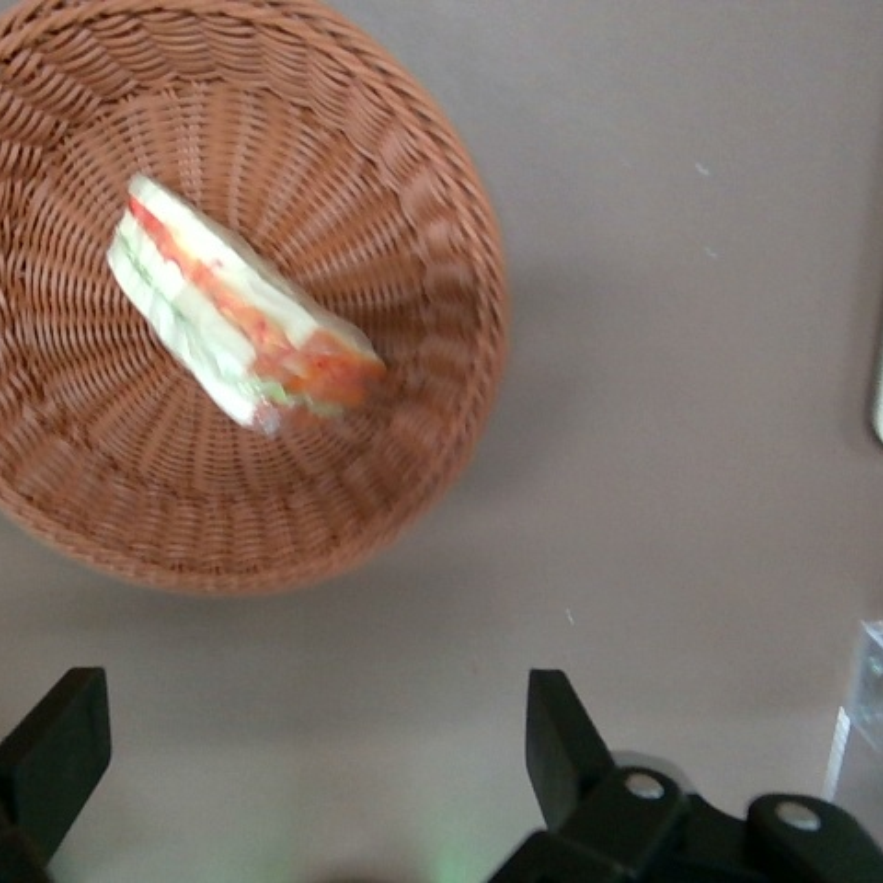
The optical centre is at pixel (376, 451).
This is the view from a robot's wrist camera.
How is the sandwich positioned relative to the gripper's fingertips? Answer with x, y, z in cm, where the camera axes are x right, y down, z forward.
(-4.6, -10.9, 13.0)
